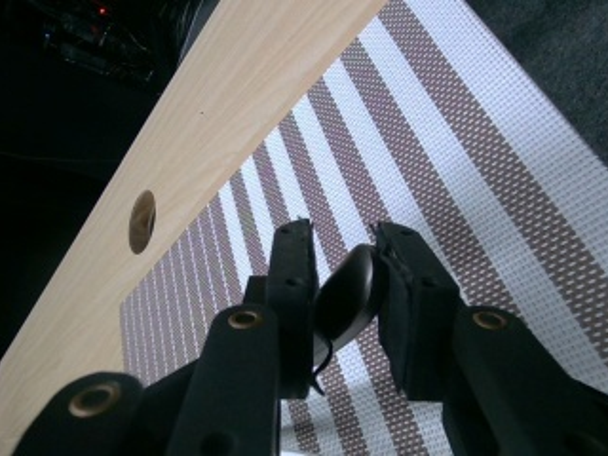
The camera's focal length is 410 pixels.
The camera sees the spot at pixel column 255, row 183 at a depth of 0.21 m.
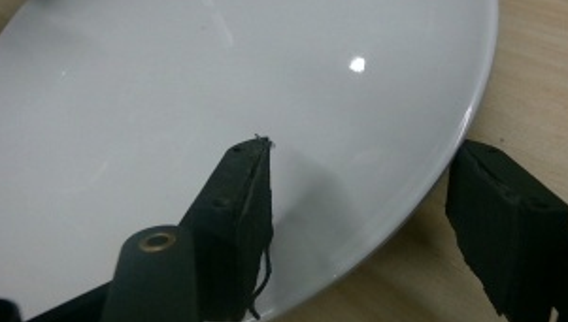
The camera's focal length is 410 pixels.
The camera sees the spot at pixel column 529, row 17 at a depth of 0.13 m.
